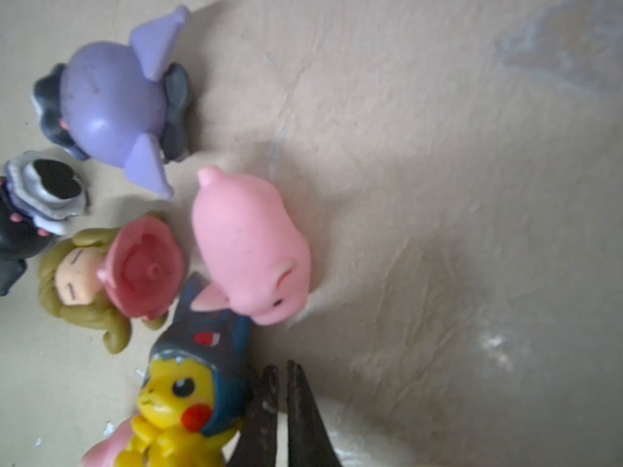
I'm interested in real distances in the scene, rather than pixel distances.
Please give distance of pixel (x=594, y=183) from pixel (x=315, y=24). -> 8.4 cm
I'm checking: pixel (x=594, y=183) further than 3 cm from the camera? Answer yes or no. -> yes
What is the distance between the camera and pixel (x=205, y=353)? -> 8.1 cm
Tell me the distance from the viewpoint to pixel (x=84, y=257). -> 8.8 cm
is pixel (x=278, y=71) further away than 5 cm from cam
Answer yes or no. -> yes
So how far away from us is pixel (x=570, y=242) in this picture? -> 7.7 cm
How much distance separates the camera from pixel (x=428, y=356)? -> 9.0 cm
